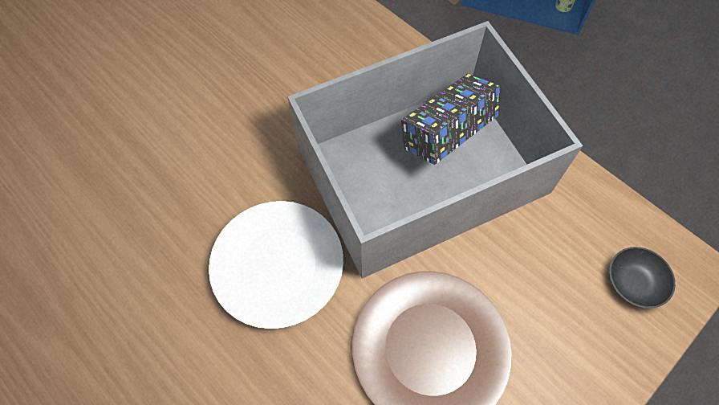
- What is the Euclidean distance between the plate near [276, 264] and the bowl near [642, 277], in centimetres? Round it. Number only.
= 65
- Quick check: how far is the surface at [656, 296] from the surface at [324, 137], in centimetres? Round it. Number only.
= 67
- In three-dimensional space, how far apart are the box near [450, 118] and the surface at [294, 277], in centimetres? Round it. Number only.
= 39
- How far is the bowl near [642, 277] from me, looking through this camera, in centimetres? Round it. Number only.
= 97
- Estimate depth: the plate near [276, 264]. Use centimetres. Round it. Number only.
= 98
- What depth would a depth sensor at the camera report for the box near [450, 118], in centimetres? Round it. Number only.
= 93
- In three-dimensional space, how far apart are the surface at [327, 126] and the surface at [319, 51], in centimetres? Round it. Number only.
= 24
